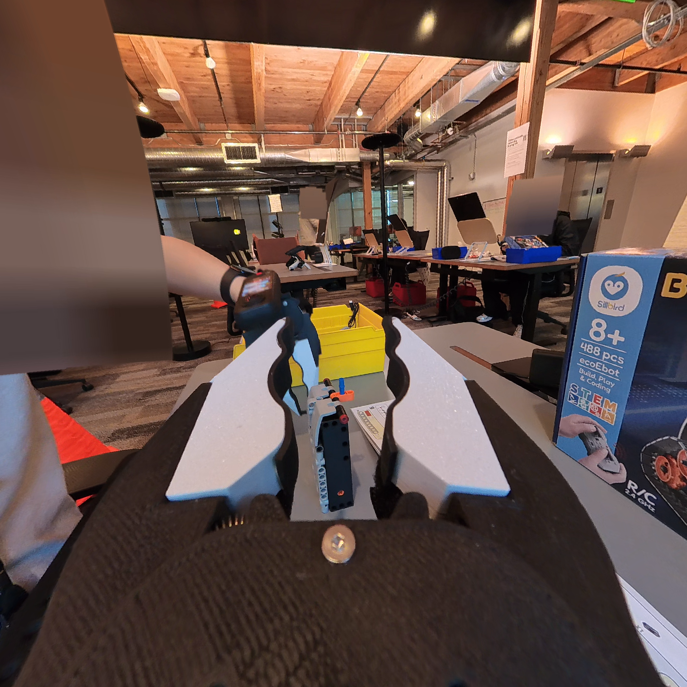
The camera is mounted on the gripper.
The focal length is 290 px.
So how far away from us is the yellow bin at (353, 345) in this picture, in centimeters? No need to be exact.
54 cm
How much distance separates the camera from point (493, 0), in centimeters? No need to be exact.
241 cm
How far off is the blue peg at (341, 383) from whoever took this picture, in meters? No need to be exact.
0.28 m
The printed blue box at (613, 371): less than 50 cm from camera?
yes
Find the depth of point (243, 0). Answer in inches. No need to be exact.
80 in
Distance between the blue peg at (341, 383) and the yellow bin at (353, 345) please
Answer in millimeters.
264 mm
